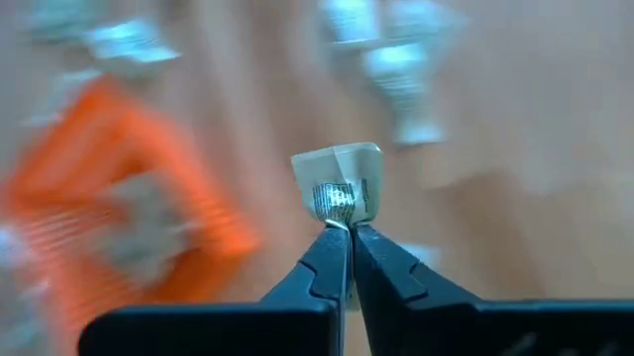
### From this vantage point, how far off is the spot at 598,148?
From where the picture was taken, the spot at 598,148 is about 16.4 cm away.

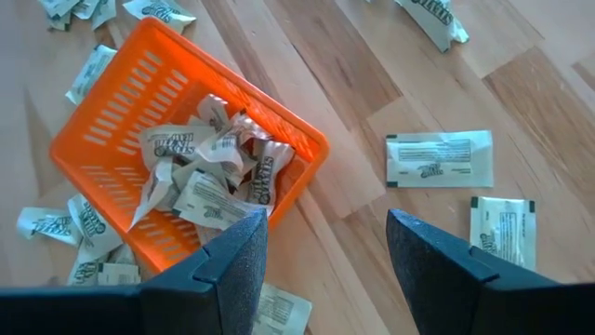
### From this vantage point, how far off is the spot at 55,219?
From where the picture was taken, the spot at 55,219 is about 25.5 cm away.

